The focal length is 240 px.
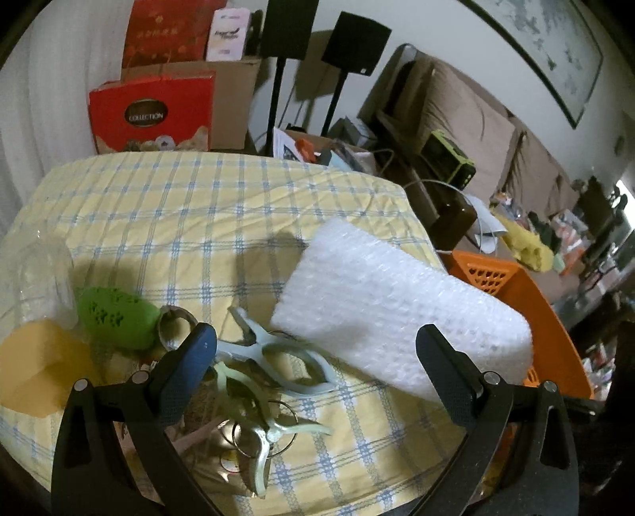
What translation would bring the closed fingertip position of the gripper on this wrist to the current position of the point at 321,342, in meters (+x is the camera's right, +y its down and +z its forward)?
(0.004, 0.019, 0.014)

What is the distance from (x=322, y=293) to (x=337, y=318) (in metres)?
0.017

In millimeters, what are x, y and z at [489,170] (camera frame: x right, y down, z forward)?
(753, -368, 814)

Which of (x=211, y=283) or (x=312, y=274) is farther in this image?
(x=211, y=283)

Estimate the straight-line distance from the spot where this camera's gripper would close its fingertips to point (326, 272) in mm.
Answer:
27

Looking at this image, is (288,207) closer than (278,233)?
No

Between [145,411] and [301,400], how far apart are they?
0.118m

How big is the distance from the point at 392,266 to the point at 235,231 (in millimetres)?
149

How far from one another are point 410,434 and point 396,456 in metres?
0.022

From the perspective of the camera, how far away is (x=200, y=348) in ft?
0.287

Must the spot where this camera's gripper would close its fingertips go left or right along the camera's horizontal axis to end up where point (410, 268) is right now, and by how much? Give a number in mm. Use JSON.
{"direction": "right", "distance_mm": 58}

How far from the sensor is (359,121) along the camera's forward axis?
91.4cm

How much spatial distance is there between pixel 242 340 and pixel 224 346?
0.023 meters

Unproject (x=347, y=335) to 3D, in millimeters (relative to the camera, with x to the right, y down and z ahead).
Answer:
(20, 48, 140)

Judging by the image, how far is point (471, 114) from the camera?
27.33 inches

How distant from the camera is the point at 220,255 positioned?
0.201 m

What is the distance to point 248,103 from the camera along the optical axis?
535 millimetres

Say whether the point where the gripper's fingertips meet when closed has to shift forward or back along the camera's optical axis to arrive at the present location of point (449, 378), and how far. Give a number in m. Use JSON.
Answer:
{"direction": "back", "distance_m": 0.057}

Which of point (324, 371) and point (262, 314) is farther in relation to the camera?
point (262, 314)

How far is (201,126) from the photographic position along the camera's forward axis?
47.9cm

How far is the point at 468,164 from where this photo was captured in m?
0.434

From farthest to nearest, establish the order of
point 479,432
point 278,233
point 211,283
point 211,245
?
point 278,233 > point 211,245 > point 211,283 > point 479,432

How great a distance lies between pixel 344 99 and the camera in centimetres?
90.4

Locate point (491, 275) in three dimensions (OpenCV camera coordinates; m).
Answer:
(0.329, 0.038, 0.371)

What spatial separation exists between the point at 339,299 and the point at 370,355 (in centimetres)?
4.2

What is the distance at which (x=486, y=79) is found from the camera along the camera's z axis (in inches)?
29.99

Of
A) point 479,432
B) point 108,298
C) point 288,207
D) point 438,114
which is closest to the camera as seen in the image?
point 479,432
